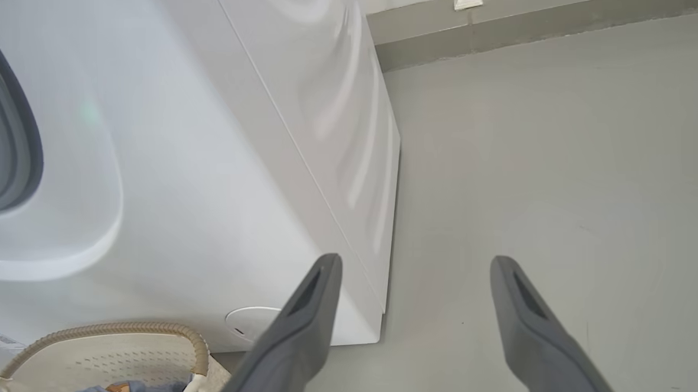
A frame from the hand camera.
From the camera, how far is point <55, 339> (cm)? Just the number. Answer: 46.0
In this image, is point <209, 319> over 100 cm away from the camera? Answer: No
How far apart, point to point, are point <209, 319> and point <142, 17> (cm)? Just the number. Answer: 32.2
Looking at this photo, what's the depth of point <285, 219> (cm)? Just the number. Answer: 29.0
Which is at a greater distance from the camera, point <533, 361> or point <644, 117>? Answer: point <644, 117>
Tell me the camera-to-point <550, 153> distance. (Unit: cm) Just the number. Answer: 57.7
